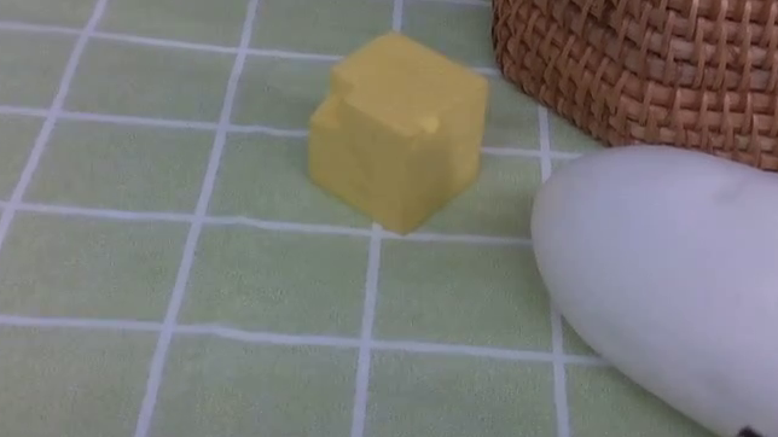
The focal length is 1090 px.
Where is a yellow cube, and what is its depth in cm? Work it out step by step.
Position in the image: (394, 144)
Opposite edges: (360, 211), (438, 54)
Span in the image = √((438 − 360)² + (211 − 54)²) = 175 px
Real span ≈ 4.6 cm
Depth = focal length × real span / span in the image = 1090 × 4.6 / 175 = 28.7 cm
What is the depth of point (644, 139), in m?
0.31
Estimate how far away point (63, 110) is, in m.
0.31
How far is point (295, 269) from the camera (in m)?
0.28
